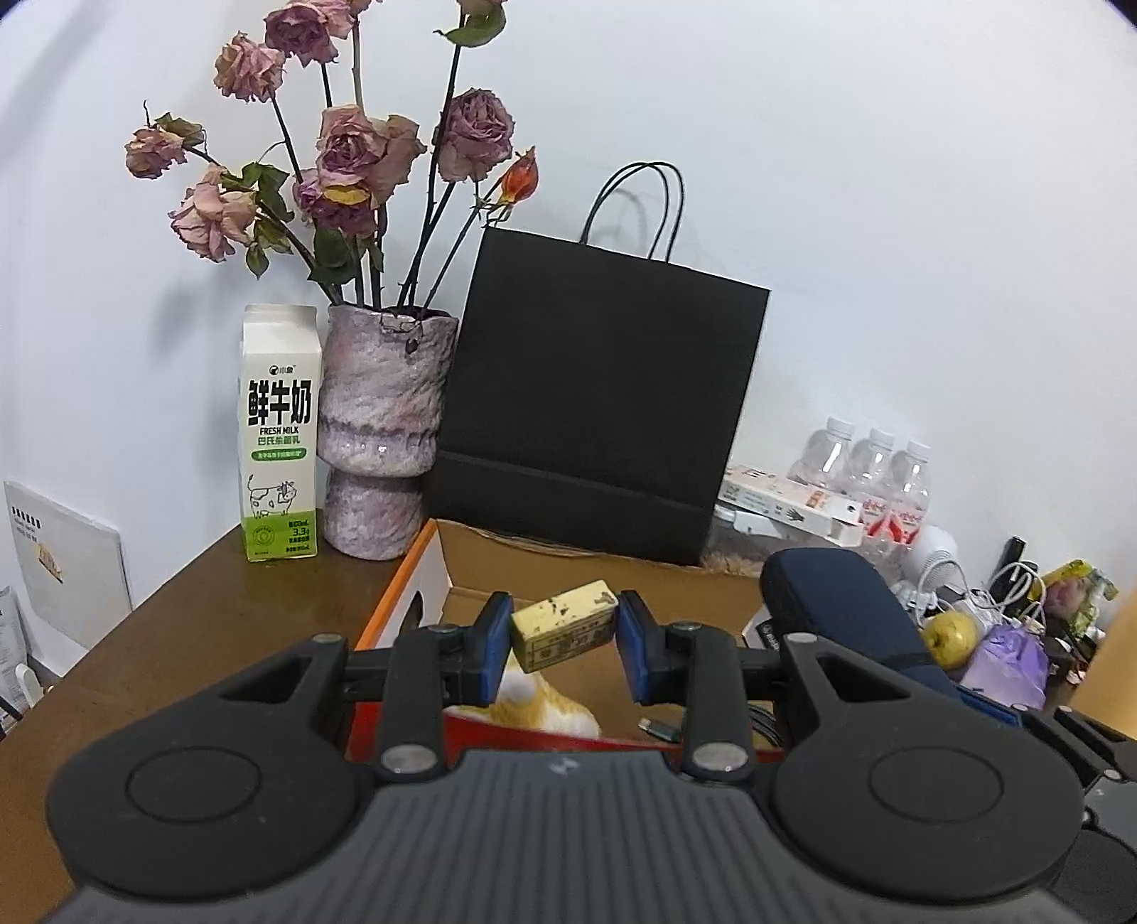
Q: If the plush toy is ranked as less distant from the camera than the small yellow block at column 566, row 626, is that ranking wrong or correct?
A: wrong
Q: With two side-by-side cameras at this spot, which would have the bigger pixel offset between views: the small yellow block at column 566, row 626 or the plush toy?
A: the small yellow block
